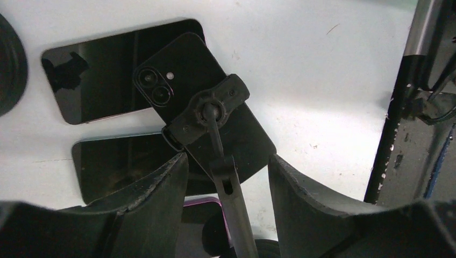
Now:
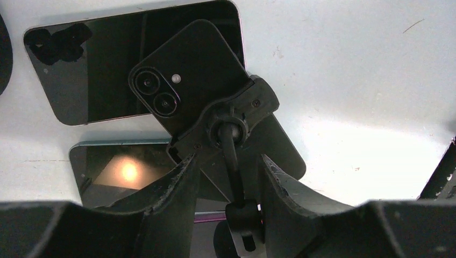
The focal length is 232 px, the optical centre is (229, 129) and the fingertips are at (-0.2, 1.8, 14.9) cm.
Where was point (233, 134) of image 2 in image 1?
[214, 113]
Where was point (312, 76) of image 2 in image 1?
[265, 71]
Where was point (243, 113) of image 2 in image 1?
[222, 99]
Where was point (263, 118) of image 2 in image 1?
[238, 105]
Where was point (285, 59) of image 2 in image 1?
[242, 60]
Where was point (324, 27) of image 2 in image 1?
[267, 34]
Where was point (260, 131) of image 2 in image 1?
[236, 118]
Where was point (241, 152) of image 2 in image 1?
[223, 136]
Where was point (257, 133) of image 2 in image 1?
[234, 119]
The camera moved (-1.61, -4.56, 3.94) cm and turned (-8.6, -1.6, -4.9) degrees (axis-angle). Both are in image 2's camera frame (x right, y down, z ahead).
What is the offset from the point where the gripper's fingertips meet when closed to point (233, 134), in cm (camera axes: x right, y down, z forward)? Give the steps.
In image 1: (214, 113)
Lens distortion: small
With the camera's turn undone = (214, 113) rotated by (8.6, 1.6, 4.9) degrees = (223, 76)
Disparity in y = 76 - 134 = -58 px
Pixels from centre = 76 - 129 = -53 px
Depth = (focal length · move down - pixels from centre · move ahead) / disparity = (232 · (-4.56) - (-53) · 3.94) / (-58) = (-1057.92 - (-208.82)) / (-58) = -849.1 / (-58) = 14.6 cm
Right of the camera = (x - centre x) · depth / focal length = (233 - 229) · 14.6 / 232 = 0.3 cm
Down from the camera = (y - centre y) · depth / focal length = (134 - 129) · 14.6 / 232 = 0.3 cm
From the fingertips = (right, down, depth) - fingertips = (0.3, 0.3, 14.6) - (-0.2, 1.8, 14.9) = (0.5, -1.5, -0.3) cm
Between the fingers? maybe
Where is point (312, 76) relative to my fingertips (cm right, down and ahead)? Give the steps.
In image 1: (265, 71)
Lens distortion: small
With the camera's turn undone = (265, 71) rotated by (8.6, 1.6, 4.9) degrees = (280, 36)
Disparity in y = 36 - 76 = -40 px
Pixels from centre = 36 - 129 = -93 px
Depth = (focal length · move down - pixels from centre · move ahead) / disparity = (232 · (-4.56) - (-93) · 3.94) / (-40) = (-1057.92 - (-366.42)) / (-40) = -691.5 / (-40) = 17.3 cm
Right of the camera = (x - centre x) · depth / focal length = (312 - 229) · 17.3 / 232 = 6.2 cm
Down from the camera = (y - centre y) · depth / focal length = (76 - 129) · 17.3 / 232 = -4.0 cm
From the fingertips = (right, down, depth) - fingertips = (6.2, -4.0, 17.3) - (-0.2, 1.8, 14.9) = (6.4, -5.8, 2.4) cm
Between the fingers? no
